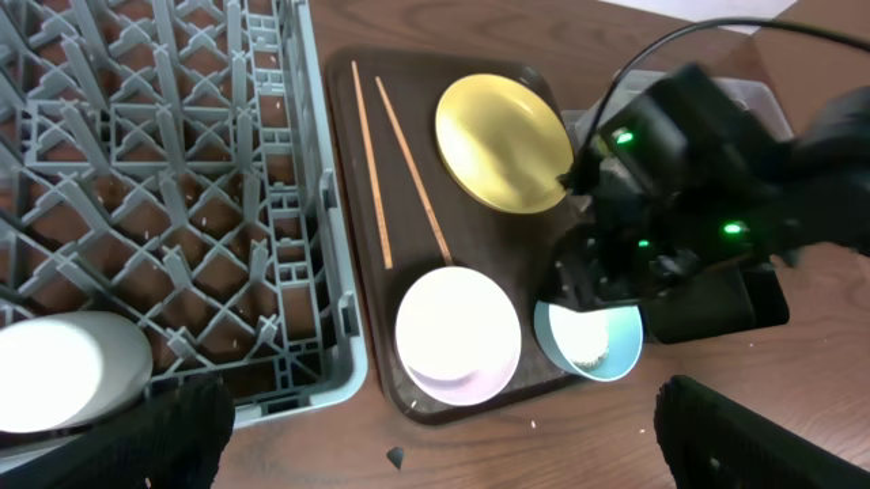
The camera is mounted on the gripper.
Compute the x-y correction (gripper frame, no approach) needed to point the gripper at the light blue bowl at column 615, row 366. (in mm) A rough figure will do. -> right 186, down 245
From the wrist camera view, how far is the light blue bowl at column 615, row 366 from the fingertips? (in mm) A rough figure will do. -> 422
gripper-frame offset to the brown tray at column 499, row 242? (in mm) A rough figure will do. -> right 69, down 141, forward 373
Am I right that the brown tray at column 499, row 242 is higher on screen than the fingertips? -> Yes.
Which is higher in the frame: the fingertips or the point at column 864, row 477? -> The fingertips.
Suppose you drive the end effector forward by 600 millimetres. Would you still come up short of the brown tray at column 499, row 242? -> No.
